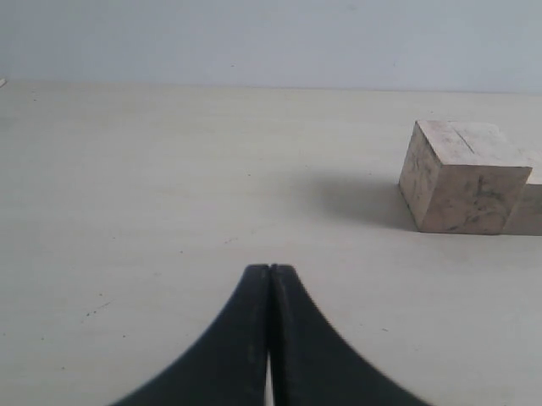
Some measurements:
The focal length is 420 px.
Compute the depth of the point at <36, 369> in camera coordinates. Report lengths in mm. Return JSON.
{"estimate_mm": 277}
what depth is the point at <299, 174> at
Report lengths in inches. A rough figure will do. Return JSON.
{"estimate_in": 18}
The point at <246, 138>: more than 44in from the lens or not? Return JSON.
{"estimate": false}
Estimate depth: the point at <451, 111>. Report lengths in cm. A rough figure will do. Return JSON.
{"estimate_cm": 62}
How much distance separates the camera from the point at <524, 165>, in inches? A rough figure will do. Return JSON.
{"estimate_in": 14}
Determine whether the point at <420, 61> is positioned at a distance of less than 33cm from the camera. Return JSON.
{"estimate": false}
